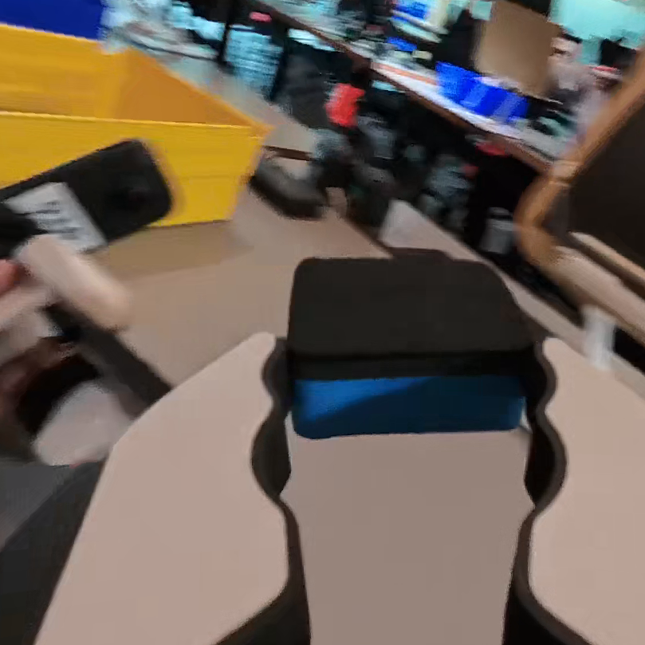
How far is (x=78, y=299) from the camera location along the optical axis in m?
0.246

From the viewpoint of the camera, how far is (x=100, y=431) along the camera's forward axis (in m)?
0.301

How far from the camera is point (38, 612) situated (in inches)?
2.87

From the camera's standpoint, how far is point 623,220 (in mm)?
461

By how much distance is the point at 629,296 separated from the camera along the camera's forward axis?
433 millimetres

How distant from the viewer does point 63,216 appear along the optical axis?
1.206ft

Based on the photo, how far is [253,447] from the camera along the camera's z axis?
97 mm
